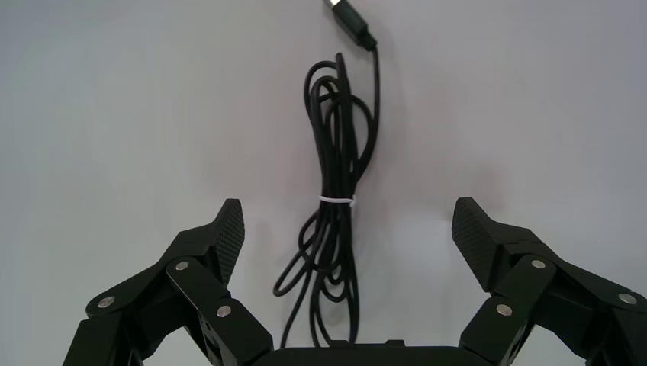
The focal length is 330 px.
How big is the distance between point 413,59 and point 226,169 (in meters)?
0.12

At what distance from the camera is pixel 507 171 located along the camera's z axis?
6.60 inches

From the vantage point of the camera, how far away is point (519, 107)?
0.16 meters

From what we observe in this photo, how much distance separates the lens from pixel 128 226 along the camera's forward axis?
8.55 inches

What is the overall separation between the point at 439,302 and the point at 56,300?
0.27 m

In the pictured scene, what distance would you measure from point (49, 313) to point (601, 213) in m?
0.36

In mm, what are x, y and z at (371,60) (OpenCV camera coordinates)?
(25, -66, 173)

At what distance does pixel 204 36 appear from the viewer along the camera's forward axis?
0.622 ft

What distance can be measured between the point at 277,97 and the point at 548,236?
0.525ft

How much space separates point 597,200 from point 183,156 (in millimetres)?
225

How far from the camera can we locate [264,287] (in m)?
0.20

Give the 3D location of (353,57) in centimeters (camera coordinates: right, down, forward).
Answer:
(1.5, -6.8, 17.4)

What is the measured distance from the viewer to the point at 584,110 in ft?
0.52

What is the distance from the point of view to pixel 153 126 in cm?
20.4

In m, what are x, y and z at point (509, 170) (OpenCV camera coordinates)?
(0.094, -0.008, 0.168)

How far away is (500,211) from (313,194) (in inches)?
3.90

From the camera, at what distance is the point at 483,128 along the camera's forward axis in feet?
0.55

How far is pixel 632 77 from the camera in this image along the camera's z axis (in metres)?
0.15
